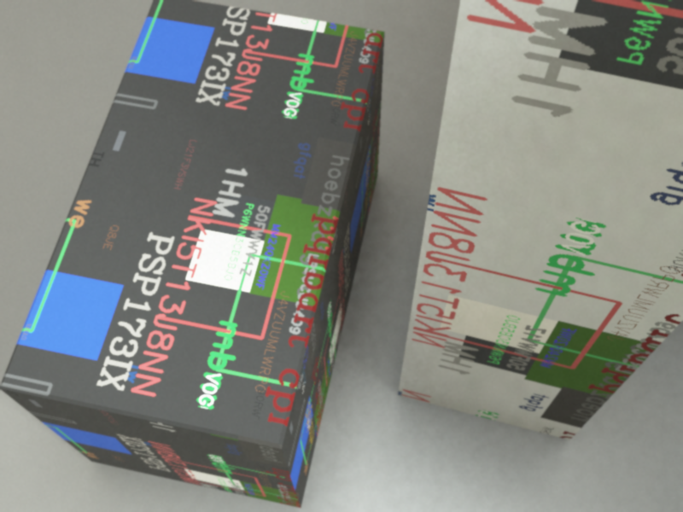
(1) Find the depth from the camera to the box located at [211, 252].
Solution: The photo places the box located at [211, 252] at a depth of 207 millimeters.
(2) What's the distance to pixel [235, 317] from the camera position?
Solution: The camera sees pixel [235, 317] at a depth of 199 millimeters.
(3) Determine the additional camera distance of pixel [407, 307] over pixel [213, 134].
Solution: How much farther pixel [407, 307] is than pixel [213, 134] from the camera: 62 millimeters.
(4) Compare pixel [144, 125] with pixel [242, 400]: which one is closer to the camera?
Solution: Of pixel [144, 125] and pixel [242, 400], the lower depth value goes to pixel [242, 400].
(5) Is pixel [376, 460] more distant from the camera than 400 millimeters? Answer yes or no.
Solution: no
